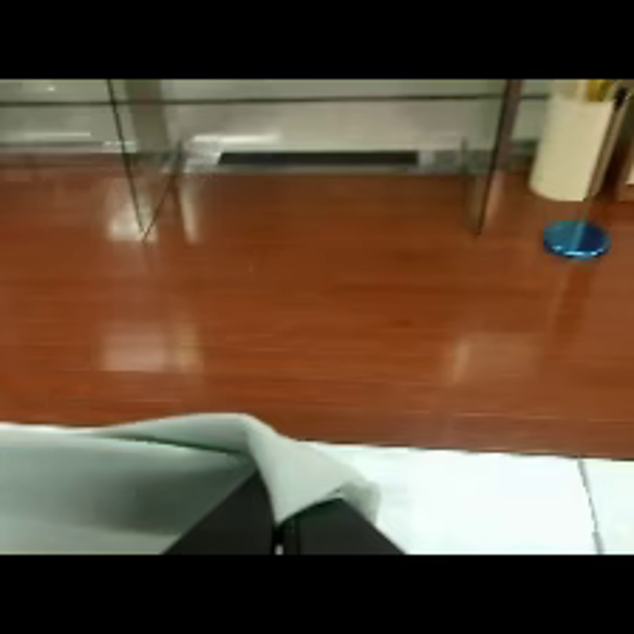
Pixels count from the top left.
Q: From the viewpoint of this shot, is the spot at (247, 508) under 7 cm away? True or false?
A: false
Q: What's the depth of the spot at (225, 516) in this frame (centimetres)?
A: 15.0 cm
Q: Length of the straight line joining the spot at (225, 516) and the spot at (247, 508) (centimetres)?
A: 0.9 cm
